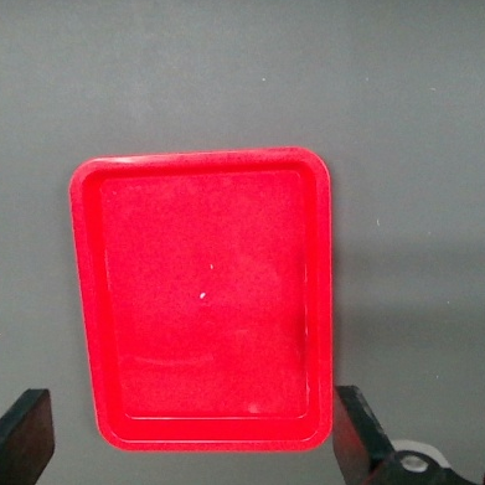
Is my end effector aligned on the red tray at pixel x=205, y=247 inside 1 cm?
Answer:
No
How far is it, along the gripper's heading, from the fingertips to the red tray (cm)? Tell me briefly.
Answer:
36.2 cm ahead.
